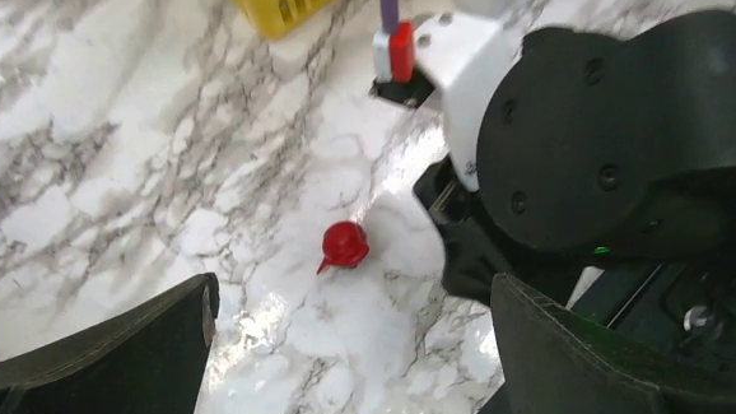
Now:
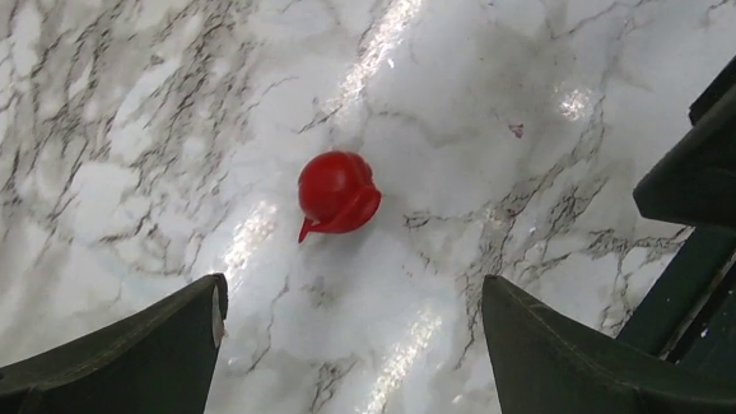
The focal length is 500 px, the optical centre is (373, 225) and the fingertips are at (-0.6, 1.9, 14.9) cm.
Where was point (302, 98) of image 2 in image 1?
[333, 191]
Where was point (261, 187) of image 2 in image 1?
[299, 240]
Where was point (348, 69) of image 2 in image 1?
[363, 178]
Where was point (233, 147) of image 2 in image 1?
[287, 213]
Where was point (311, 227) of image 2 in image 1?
[324, 264]
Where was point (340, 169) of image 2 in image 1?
[347, 231]
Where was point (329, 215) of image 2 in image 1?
[335, 256]
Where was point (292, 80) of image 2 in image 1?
[329, 180]
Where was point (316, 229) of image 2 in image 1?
[327, 265]
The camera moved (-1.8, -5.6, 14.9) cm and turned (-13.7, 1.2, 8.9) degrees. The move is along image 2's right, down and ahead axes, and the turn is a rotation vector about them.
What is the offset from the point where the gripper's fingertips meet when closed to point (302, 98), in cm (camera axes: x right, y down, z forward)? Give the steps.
In image 1: (333, 191)
Lens distortion: small
Without the rotation = (333, 191) rotated by (13.7, -1.2, -8.9) degrees = (306, 75)
Shift in y = 75 - 98 = -23 px
Pixels from centre = 75 - 225 = -150 px
Depth = (focal length · move down - pixels from centre · move ahead) / shift = (500 · (-5.6) - (-150) · 14.9) / (-23) = (-2800 - (-2235)) / (-23) = -565 / (-23) = 24.6 cm
Right of the camera = (x - centre x) · depth / focal length = (302 - 373) · 24.6 / 500 = -3.5 cm
Down from the camera = (y - centre y) · depth / focal length = (98 - 225) · 24.6 / 500 = -6.2 cm
From the fingertips = (right, down, depth) - fingertips = (-3.5, -6.2, 24.6) - (-0.6, 1.9, 14.9) = (-2.9, -8.1, 9.7) cm
Would closing now pinch that exact spot? no
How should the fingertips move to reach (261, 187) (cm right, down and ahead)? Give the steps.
In image 1: (299, 240)
Lens distortion: small
Without the rotation = (299, 240) rotated by (13.7, -1.2, -8.9) degrees = (281, 132)
Shift in y = 132 - 187 = -55 px
Pixels from centre = 132 - 225 = -93 px
Depth = (focal length · move down - pixels from centre · move ahead) / shift = (500 · (-5.6) - (-93) · 14.9) / (-55) = (-2800 - (-1385.7)) / (-55) = -1414.3 / (-55) = 25.7 cm
Right of the camera = (x - centre x) · depth / focal length = (261 - 373) · 25.7 / 500 = -5.8 cm
Down from the camera = (y - centre y) · depth / focal length = (187 - 225) · 25.7 / 500 = -2.0 cm
From the fingertips = (right, down, depth) - fingertips = (-5.8, -2.0, 25.7) - (-0.6, 1.9, 14.9) = (-5.2, -3.9, 10.8) cm
Would closing now pinch that exact spot? no
